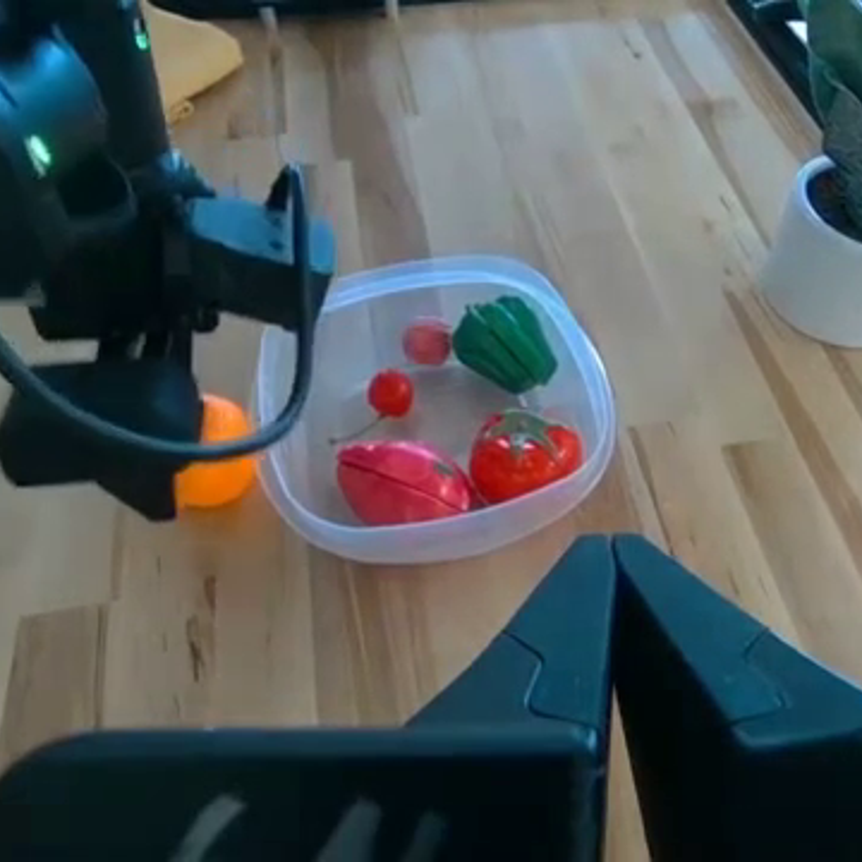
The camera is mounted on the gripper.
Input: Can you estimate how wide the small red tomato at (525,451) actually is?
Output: about 5.5 centimetres
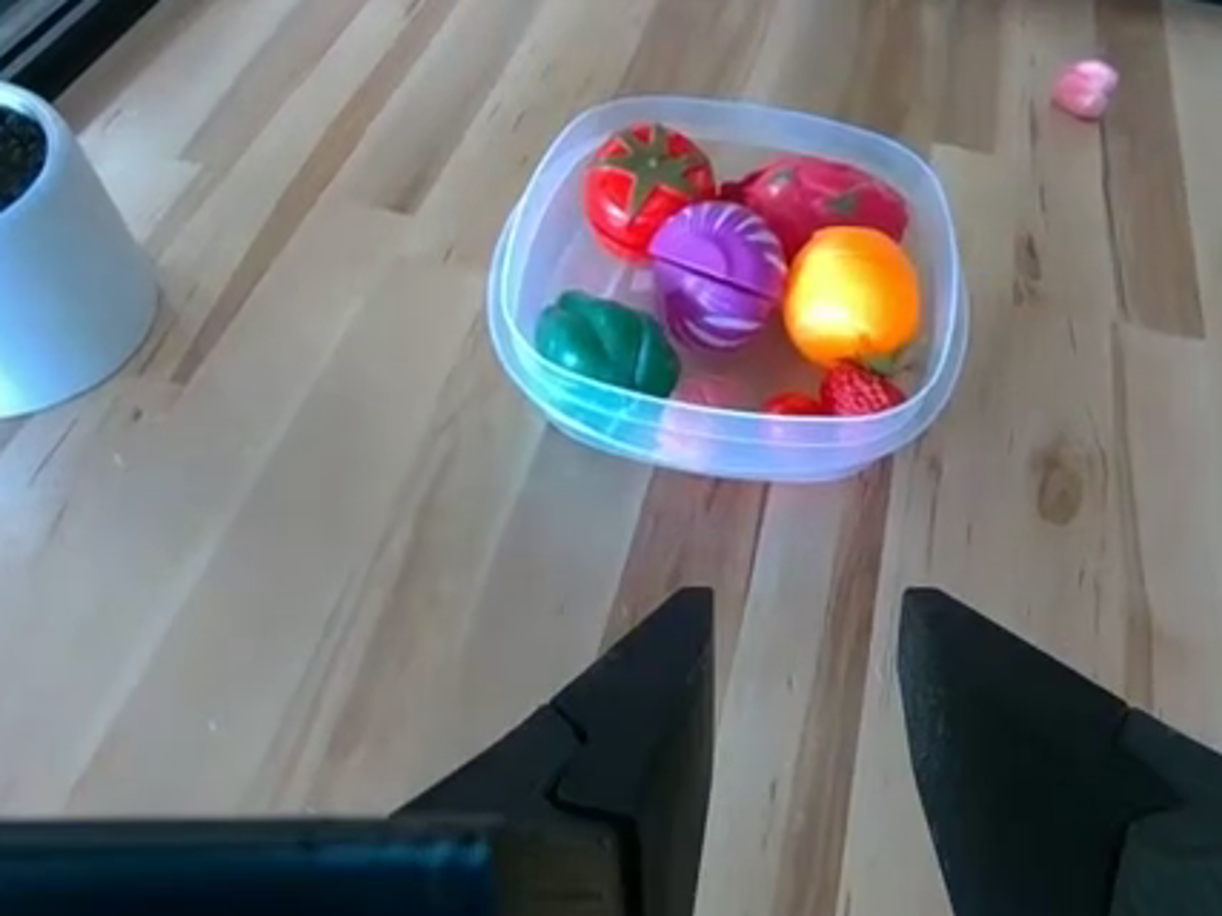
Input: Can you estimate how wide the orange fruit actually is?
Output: about 4.6 centimetres
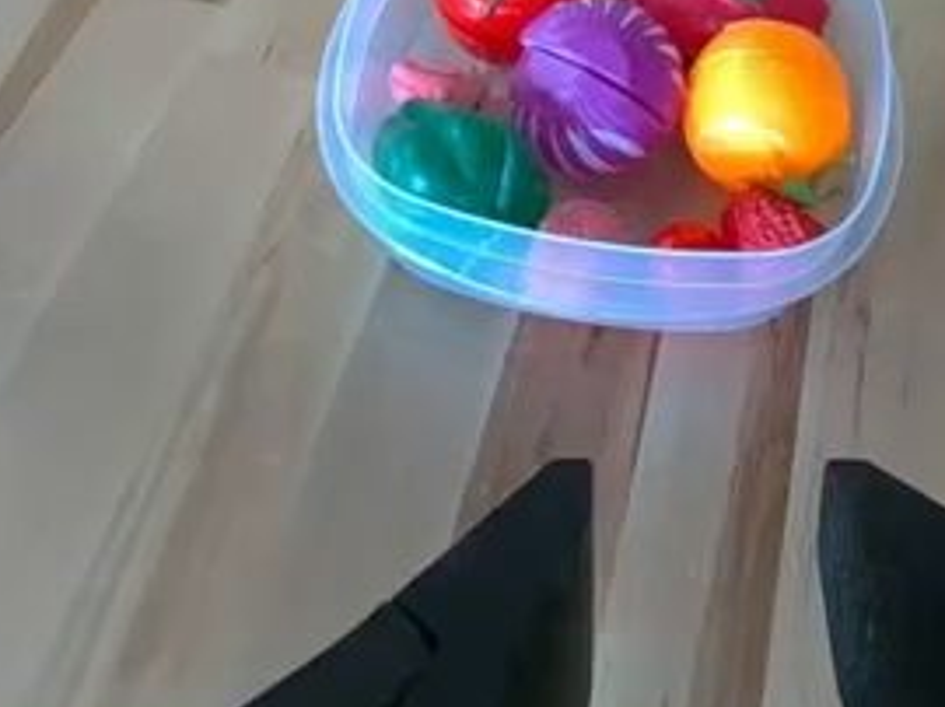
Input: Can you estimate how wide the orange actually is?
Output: about 4.6 centimetres
